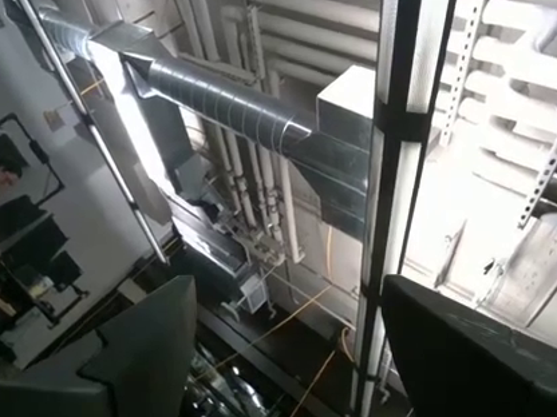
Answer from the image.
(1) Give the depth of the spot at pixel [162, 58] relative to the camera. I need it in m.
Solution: 3.04 m
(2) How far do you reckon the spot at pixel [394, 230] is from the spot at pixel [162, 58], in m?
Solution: 2.06 m
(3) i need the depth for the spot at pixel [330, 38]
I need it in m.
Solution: 2.38 m
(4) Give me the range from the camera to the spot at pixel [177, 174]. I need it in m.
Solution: 3.68 m
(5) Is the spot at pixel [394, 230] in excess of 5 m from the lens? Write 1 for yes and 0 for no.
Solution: 0
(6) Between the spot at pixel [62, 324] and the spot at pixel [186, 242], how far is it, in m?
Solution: 1.55 m
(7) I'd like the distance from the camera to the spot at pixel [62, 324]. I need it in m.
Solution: 4.21 m
